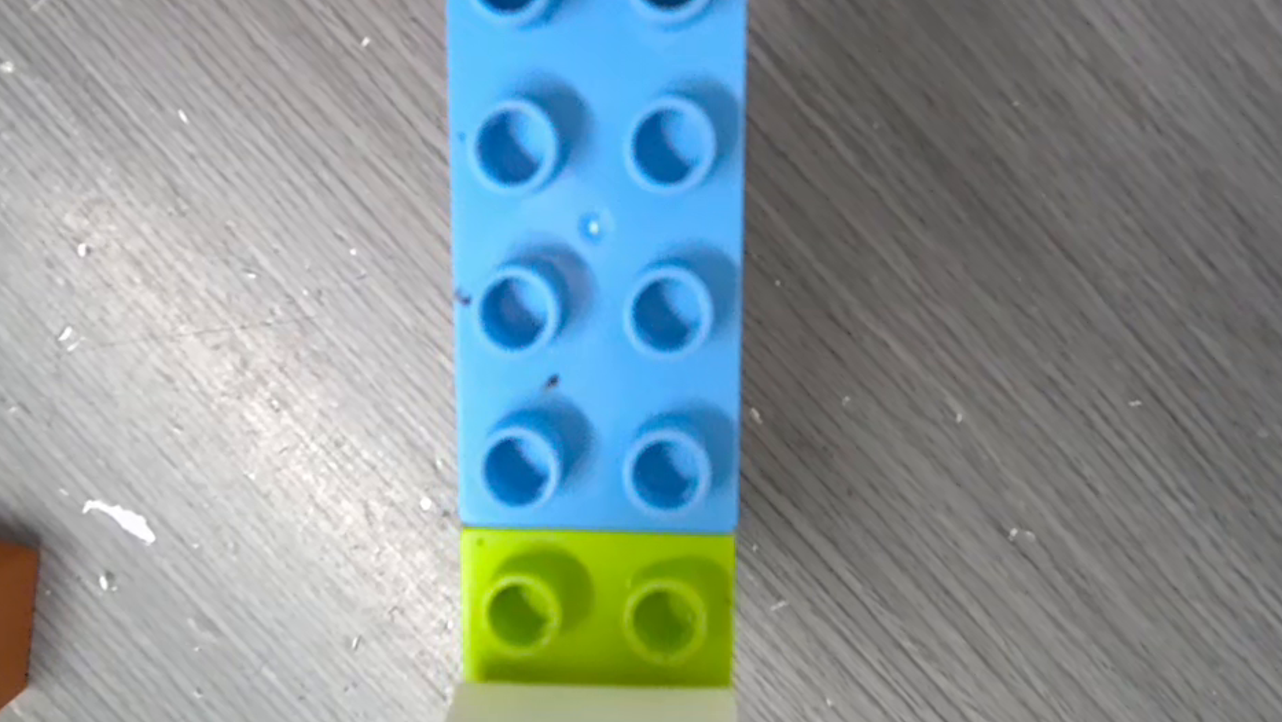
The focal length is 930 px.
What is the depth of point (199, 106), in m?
0.179
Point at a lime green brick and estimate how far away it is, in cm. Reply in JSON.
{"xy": [613, 611], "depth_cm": 9.6}
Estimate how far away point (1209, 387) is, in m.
0.169
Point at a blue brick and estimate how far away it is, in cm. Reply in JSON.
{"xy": [595, 77], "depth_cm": 9.1}
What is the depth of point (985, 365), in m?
0.172
